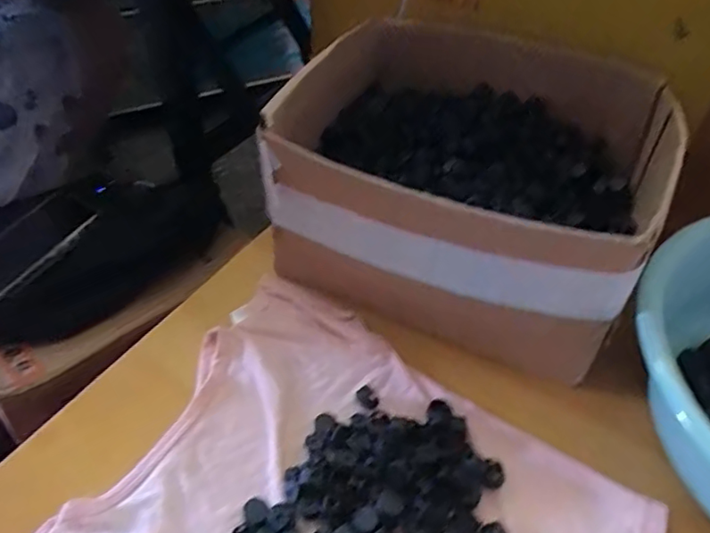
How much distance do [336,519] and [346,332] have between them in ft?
0.48

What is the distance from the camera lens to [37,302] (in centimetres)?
53.8

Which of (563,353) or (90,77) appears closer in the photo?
(563,353)

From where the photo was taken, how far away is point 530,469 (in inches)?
14.73

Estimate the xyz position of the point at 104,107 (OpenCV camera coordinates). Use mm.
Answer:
(-334, -212, 743)

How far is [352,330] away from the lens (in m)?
0.45

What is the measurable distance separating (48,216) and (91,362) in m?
0.20

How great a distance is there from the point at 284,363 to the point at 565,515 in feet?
0.71

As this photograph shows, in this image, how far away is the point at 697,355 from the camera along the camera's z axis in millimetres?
437

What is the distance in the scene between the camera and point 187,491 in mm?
360

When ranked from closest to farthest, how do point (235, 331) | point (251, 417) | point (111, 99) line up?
point (251, 417) → point (235, 331) → point (111, 99)

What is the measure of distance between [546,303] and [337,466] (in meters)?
0.17

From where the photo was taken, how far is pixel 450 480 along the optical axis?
13.91 inches

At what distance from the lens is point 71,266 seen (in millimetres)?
564

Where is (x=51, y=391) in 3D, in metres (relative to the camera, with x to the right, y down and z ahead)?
(-0.268, 0.110, 0.486)

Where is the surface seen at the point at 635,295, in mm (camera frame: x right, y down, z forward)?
(180, 19, 365)

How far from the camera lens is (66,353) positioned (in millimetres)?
496

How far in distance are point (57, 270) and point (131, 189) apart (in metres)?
0.13

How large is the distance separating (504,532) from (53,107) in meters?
0.69

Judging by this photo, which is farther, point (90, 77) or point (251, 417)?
point (90, 77)

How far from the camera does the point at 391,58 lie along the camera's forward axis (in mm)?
504

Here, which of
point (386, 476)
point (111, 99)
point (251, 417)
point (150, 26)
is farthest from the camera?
point (111, 99)

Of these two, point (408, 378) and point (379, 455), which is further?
point (408, 378)
